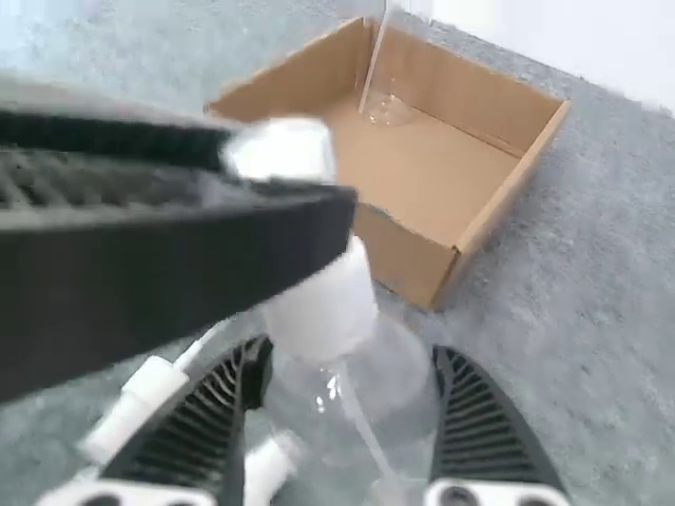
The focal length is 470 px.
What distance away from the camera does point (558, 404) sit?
0.231m

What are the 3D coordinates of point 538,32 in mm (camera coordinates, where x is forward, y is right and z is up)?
(426, 170, 198)

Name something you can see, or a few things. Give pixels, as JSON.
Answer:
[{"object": "clear bottle", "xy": [353, 407]}]

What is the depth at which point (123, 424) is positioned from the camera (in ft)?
0.619

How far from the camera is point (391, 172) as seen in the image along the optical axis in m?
0.336

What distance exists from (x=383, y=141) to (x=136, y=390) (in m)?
0.238

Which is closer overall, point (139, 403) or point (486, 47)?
point (139, 403)

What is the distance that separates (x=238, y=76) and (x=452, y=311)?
27.5 centimetres

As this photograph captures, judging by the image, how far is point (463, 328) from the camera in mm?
252

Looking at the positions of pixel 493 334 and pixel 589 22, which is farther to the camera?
pixel 589 22

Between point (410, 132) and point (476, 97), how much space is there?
5.2 cm

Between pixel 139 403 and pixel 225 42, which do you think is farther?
pixel 225 42

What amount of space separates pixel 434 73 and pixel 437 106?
2.6 centimetres

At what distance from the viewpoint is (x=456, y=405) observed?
0.350 ft

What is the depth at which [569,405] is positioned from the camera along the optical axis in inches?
9.10

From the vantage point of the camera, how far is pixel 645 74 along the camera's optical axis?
0.404 meters

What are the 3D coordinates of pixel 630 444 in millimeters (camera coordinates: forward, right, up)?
(224, 133, -90)

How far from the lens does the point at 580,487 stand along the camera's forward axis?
0.687 feet
